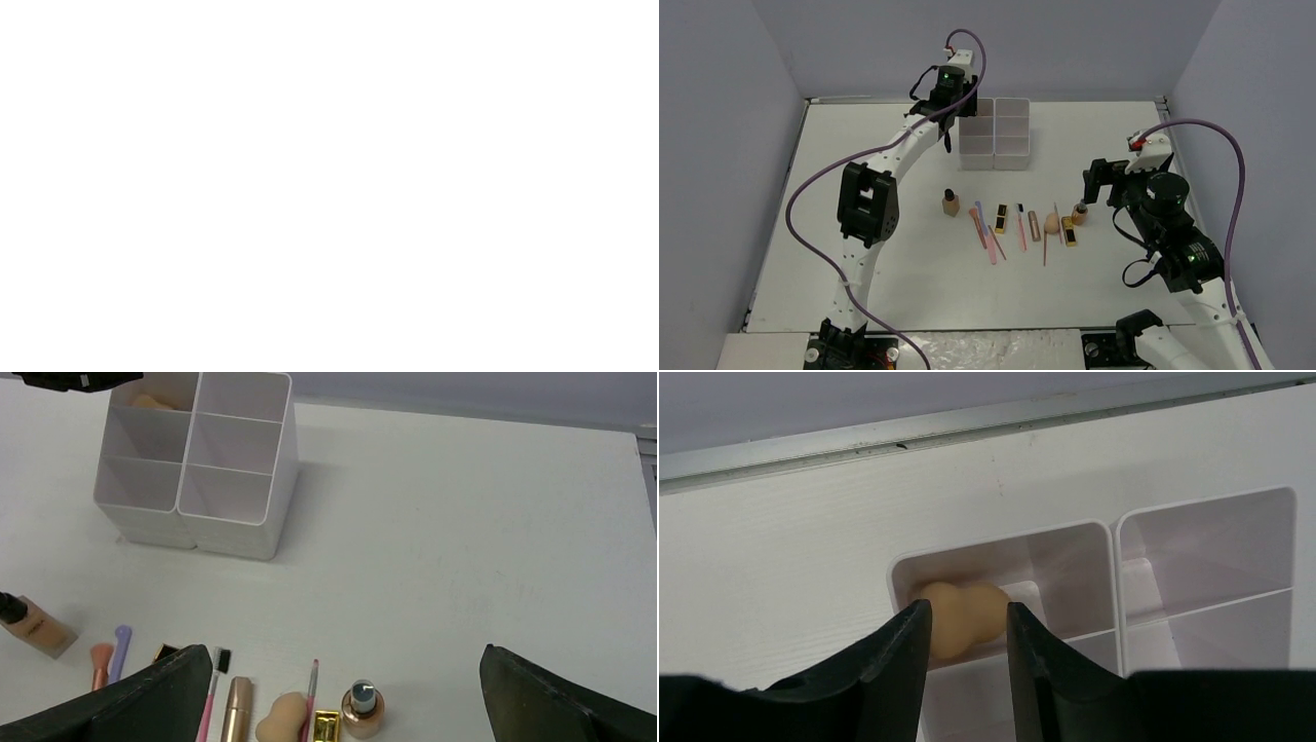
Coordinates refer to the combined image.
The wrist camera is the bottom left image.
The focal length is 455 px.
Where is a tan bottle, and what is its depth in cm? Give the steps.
Position in the image: (30, 625)
Opposite edges: (15, 636), (36, 605)
Size in the image = √((36 - 15)² + (636 - 605)²) = 37 px
Actual size ≈ 3.4 cm
Distance from the camera = focal length · actual size / size in the image = 455 · 3.4 / 37 = 41.8 cm
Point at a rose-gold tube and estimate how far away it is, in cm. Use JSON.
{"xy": [236, 719], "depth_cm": 41.3}
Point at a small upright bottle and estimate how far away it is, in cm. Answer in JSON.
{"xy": [362, 708], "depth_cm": 35.0}
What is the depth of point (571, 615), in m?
0.469
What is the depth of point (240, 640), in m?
0.466
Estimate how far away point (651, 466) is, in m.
0.591
